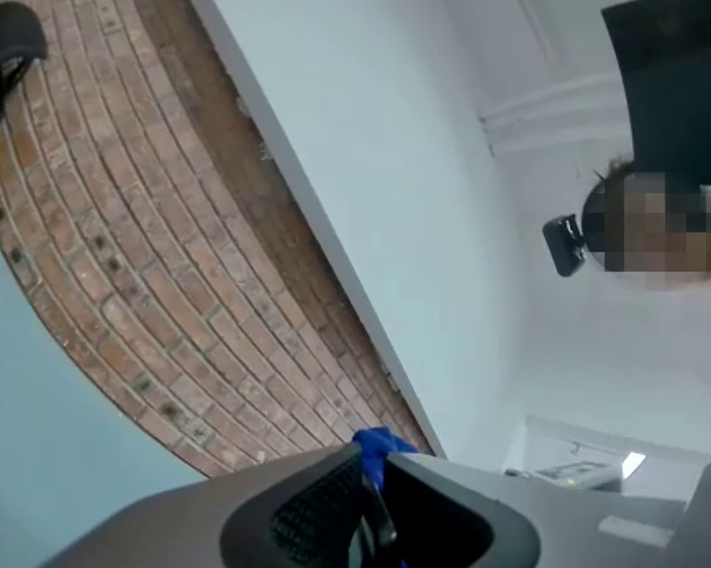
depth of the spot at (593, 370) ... 142.3 cm
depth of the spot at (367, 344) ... 90.2 cm
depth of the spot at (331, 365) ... 79.9 cm
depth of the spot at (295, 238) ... 73.1 cm
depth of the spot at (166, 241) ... 51.3 cm
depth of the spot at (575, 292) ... 162.5 cm
